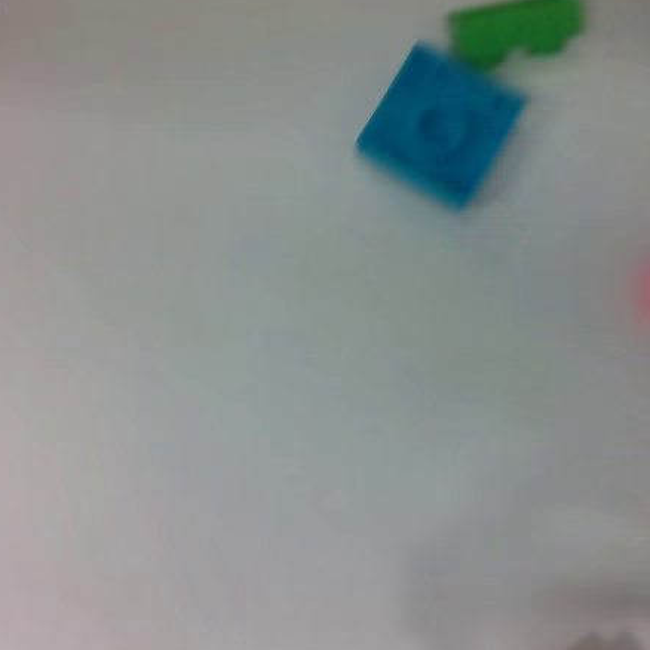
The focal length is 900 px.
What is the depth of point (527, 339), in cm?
23.1
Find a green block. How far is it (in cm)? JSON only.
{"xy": [537, 25], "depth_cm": 23.2}
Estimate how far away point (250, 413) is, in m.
0.227
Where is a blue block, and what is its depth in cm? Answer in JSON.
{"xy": [438, 129], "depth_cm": 22.8}
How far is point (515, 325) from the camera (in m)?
0.231
